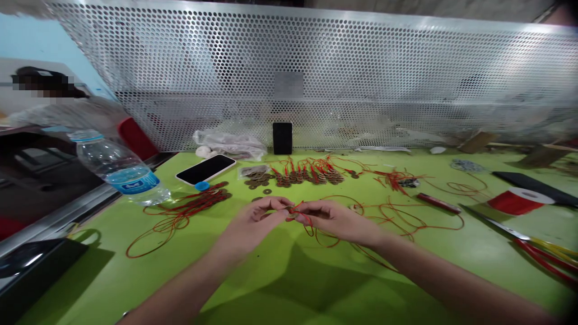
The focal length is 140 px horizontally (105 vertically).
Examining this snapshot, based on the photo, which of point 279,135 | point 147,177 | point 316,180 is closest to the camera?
point 147,177

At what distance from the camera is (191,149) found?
1.974ft

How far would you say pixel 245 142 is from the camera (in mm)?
539

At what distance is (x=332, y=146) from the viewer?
66.8cm

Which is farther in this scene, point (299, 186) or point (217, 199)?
point (299, 186)

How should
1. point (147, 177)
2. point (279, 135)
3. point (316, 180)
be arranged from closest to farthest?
1. point (147, 177)
2. point (316, 180)
3. point (279, 135)

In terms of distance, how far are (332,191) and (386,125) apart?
0.806 m

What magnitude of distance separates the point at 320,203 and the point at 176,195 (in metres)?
0.372

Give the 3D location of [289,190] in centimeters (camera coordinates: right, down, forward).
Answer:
(-0.5, 10.4, 38.9)

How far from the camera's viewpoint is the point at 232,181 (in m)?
0.413

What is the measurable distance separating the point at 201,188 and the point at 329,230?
0.353 m

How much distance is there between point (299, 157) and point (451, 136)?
934mm

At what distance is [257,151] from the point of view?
0.514 metres

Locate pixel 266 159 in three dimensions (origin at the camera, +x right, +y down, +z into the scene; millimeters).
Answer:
(-95, -11, 538)

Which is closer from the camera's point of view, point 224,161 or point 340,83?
point 340,83

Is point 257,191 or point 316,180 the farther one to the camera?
point 316,180

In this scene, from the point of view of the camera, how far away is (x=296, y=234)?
26.9 centimetres

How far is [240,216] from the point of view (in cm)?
18.0

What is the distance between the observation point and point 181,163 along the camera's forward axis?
0.487m

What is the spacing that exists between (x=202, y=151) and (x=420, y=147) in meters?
0.968

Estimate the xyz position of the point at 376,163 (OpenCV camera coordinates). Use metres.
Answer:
(0.320, 0.006, 0.533)

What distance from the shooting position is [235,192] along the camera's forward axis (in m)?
0.374

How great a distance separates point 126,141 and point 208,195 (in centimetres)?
151.7
